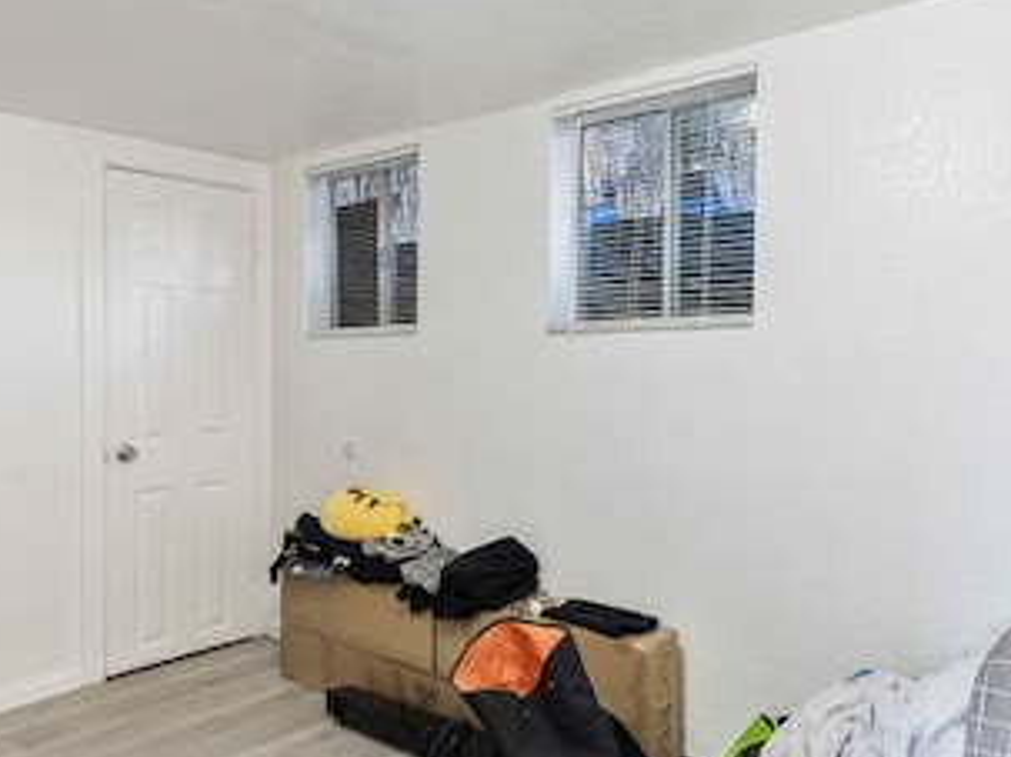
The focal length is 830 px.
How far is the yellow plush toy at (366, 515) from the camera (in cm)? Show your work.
Edge pixels: (317, 516), (415, 516)
True span ≈ 38.4 cm
Span in the image = 415 - 317 = 98 px
Distance = focal length × true span / span in the image = 830 × 38.4 / 98 = 325.2 cm
